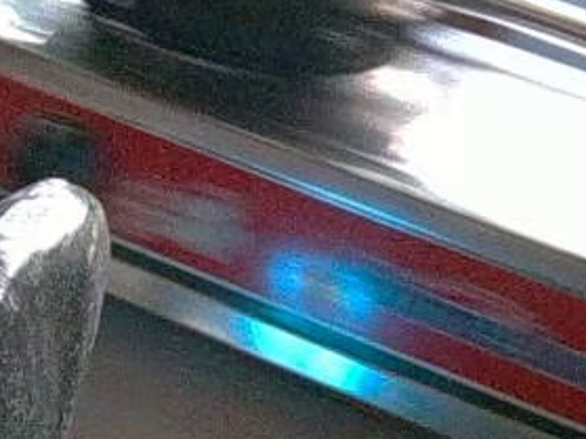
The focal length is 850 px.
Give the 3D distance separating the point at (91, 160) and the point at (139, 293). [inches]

2.2 inches

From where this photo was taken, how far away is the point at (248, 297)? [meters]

0.335 meters

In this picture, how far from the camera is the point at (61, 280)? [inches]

3.3 inches

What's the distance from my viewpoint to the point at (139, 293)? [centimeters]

34.0 centimeters

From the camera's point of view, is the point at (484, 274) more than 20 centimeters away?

yep

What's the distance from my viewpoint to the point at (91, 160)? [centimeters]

33.8 centimeters

